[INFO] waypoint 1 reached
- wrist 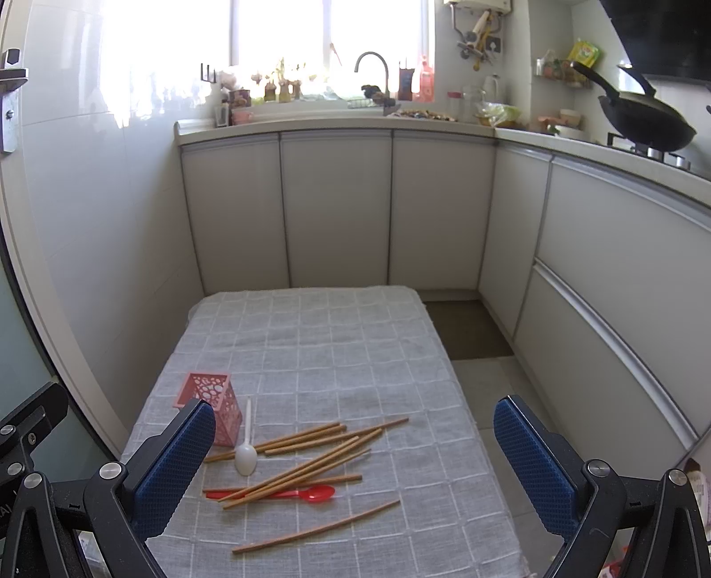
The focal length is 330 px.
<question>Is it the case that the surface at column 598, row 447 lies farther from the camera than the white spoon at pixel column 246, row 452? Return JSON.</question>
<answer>{"value": true}</answer>
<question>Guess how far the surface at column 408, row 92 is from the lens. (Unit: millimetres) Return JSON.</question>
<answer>{"value_mm": 1396}</answer>
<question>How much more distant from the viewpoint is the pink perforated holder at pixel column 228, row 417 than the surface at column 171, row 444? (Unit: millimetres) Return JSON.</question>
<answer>{"value_mm": 386}</answer>
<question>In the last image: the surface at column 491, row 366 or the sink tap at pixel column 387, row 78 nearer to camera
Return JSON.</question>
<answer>{"value": "surface at column 491, row 366"}</answer>
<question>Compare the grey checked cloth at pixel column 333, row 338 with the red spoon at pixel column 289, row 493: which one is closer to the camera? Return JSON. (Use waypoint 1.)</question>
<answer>{"value": "red spoon"}</answer>
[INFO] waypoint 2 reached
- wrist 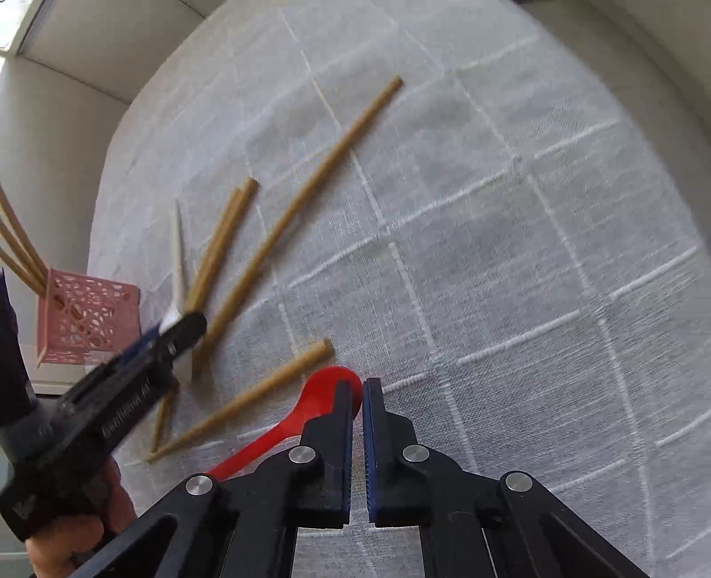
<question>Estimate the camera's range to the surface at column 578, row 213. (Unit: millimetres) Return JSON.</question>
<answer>{"value_mm": 114}</answer>
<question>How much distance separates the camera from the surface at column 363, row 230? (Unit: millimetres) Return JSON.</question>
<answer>{"value_mm": 162}</answer>
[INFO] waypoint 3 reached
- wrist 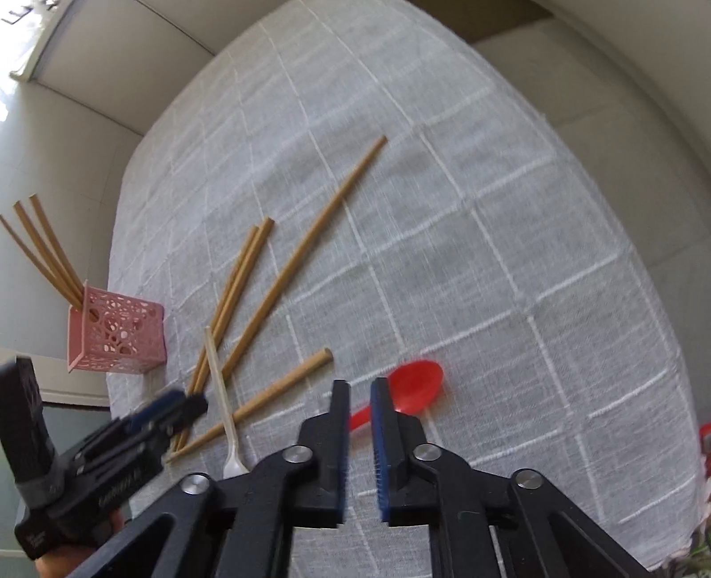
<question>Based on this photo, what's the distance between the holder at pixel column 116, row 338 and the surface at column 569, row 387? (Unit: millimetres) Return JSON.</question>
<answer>{"value_mm": 362}</answer>
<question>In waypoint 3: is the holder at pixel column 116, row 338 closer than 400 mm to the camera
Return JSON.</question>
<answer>{"value": true}</answer>
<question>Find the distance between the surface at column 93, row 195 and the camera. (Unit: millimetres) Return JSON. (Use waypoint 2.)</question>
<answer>{"value_mm": 605}</answer>
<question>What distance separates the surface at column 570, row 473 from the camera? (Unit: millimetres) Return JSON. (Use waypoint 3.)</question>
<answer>{"value_mm": 129}</answer>
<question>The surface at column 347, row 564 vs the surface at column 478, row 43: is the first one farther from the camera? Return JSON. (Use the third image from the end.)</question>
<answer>{"value": false}</answer>
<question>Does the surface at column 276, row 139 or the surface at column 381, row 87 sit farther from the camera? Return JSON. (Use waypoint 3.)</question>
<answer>{"value": "surface at column 276, row 139"}</answer>
